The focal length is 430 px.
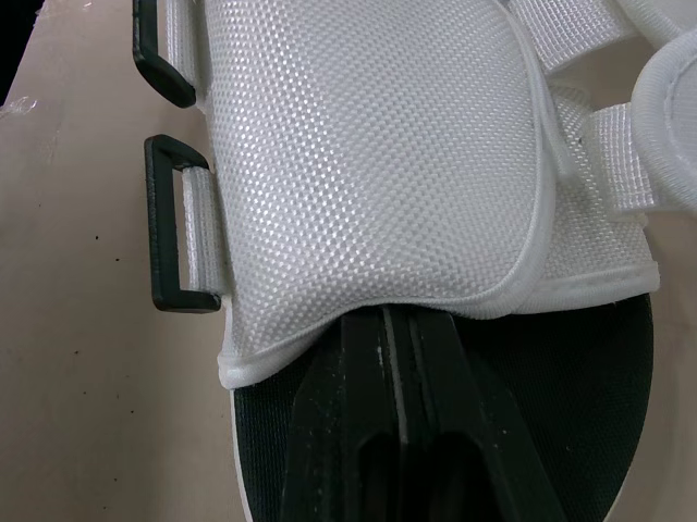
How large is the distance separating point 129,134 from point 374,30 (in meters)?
0.11

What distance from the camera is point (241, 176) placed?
0.08 meters

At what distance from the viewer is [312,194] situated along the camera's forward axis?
0.07m

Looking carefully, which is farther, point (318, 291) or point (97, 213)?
point (97, 213)

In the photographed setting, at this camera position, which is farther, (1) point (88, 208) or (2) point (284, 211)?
(1) point (88, 208)

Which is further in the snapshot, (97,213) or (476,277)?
(97,213)

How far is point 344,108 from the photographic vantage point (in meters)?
0.08

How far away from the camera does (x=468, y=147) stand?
0.08 metres

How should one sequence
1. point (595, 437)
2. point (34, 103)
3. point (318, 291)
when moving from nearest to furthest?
point (318, 291), point (595, 437), point (34, 103)

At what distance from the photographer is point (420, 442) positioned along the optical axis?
0.06 m

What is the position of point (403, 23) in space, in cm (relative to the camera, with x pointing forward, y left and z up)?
(8.7, -1.1, 4.9)

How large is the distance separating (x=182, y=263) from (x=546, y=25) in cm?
9.5

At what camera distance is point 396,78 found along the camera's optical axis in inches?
3.23

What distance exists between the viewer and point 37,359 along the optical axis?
0.395 ft

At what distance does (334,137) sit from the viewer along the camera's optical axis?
77 millimetres

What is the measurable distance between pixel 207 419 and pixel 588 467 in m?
0.09

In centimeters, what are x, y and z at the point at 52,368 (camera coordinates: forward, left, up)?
(11.9, 8.3, -3.0)

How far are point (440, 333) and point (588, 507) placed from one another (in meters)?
0.06

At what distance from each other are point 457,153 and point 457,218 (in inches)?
0.56

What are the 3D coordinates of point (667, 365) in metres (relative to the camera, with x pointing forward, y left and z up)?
(0.108, -0.082, -0.027)

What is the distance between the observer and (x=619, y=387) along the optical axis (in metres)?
0.10

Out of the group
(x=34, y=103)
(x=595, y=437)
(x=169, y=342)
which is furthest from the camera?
(x=34, y=103)

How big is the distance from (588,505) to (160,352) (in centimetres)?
11.0
